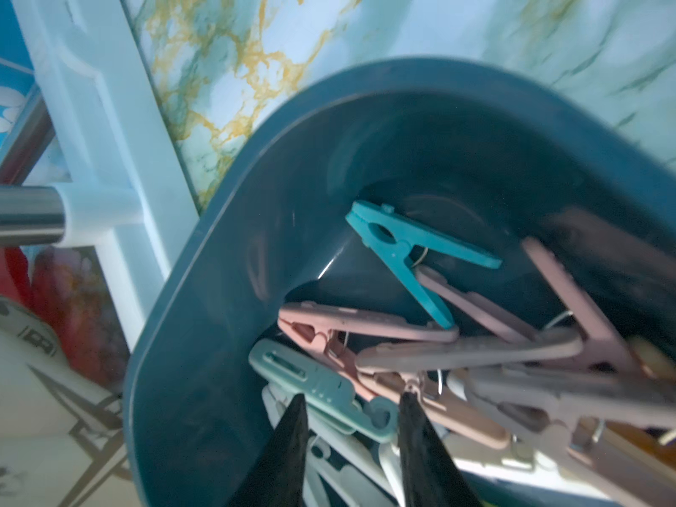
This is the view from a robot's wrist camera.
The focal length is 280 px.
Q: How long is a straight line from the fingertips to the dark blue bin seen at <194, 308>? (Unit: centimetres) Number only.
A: 5.8
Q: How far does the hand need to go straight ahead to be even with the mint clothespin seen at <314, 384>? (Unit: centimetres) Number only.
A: 1.7
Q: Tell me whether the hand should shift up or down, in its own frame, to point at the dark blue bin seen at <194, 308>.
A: up
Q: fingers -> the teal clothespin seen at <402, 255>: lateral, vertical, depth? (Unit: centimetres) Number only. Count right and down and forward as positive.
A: (2.0, -3.9, 2.9)
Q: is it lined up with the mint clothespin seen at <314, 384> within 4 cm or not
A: Yep.
